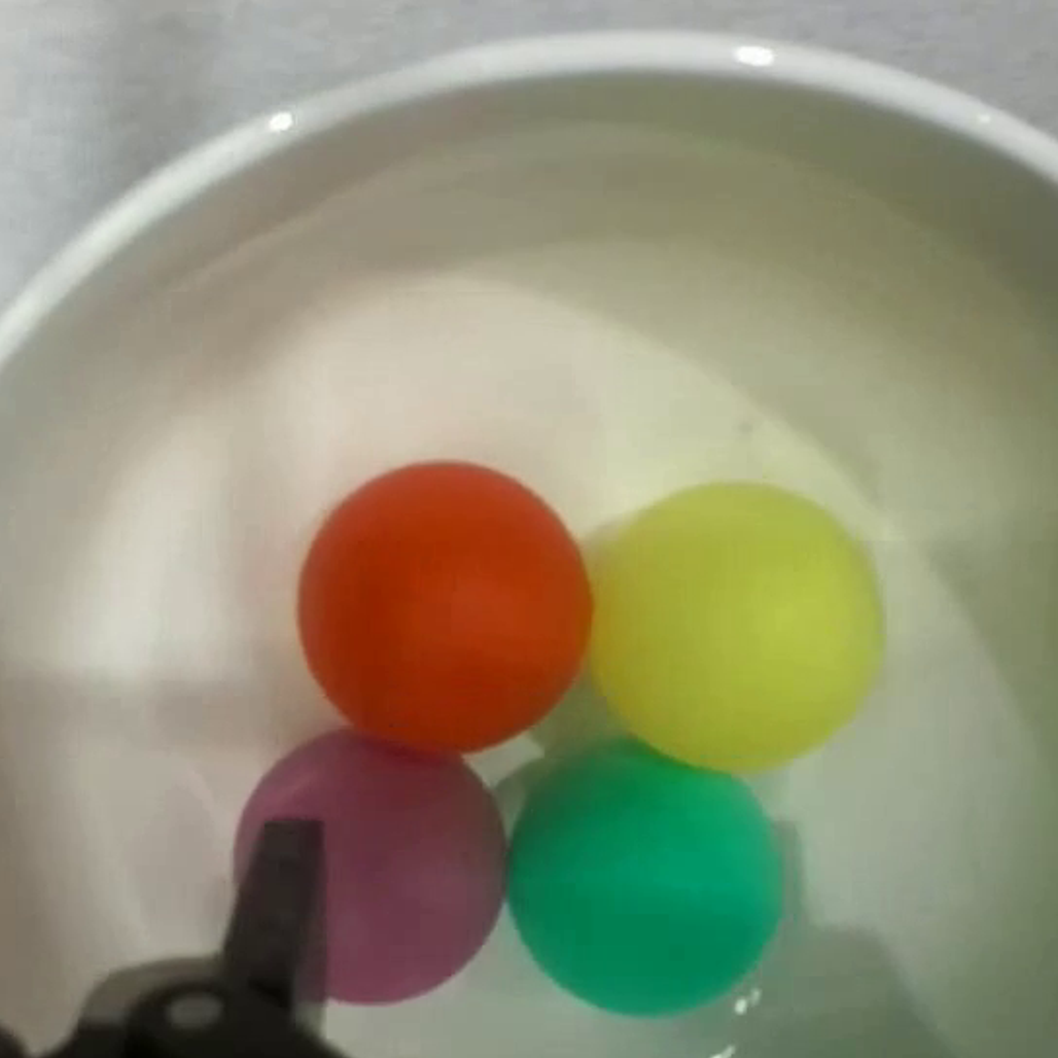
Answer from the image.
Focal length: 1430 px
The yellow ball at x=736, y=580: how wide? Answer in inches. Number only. 1.5
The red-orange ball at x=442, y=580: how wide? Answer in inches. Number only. 1.5
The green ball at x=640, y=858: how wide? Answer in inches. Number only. 1.5
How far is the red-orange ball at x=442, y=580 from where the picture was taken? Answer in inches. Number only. 7.0
